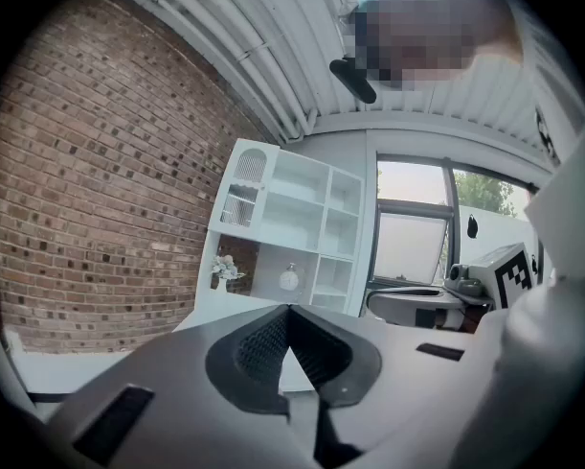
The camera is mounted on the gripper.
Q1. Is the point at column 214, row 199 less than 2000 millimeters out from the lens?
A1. yes

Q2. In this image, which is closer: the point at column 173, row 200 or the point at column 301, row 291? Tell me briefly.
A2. Closer: the point at column 173, row 200

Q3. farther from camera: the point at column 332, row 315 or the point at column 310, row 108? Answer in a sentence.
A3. The point at column 310, row 108 is the more distant one.

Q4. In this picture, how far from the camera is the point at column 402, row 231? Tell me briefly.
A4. About 1420 millimeters from the camera.

